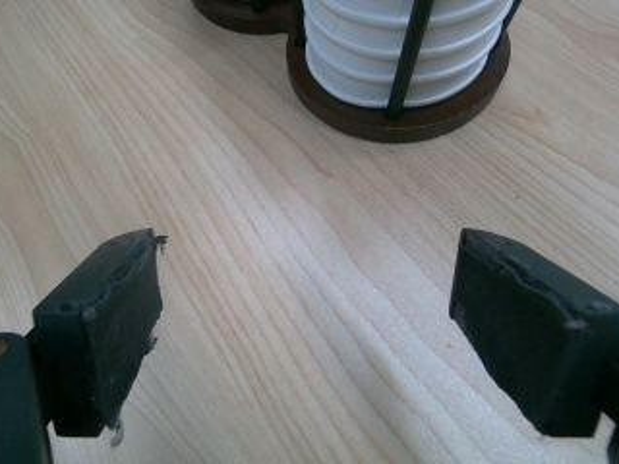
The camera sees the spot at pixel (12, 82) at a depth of 0.23m.
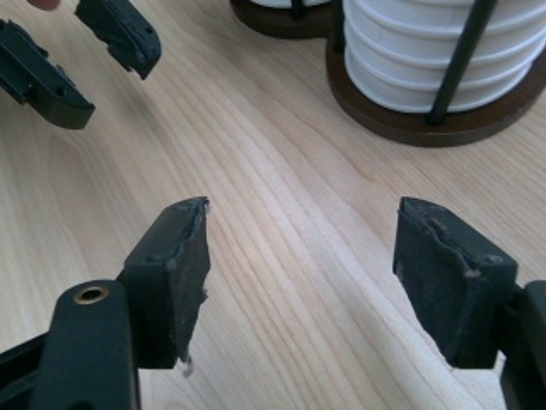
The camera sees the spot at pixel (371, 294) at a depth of 0.15m.
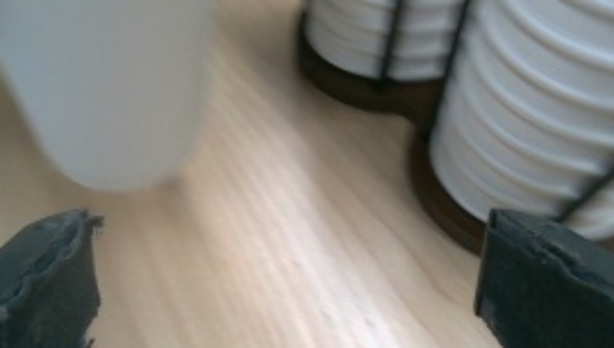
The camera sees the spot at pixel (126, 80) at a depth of 0.15m.
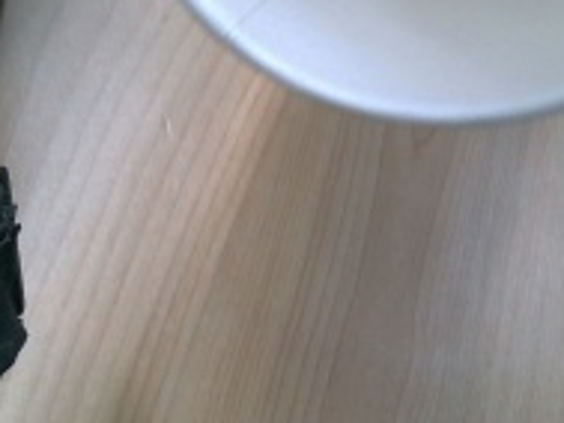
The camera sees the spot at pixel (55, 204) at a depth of 0.19m.
